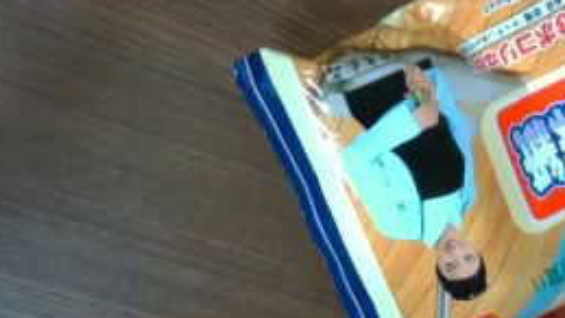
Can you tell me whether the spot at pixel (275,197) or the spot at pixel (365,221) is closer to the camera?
spot at pixel (365,221)
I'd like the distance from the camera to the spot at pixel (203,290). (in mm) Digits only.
280
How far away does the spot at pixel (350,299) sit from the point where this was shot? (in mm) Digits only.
252
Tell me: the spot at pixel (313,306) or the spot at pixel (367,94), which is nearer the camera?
spot at pixel (367,94)
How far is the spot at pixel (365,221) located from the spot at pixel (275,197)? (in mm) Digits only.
49
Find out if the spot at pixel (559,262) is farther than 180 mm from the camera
yes
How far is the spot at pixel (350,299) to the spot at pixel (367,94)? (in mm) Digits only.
75
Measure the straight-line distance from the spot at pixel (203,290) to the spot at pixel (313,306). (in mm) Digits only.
43
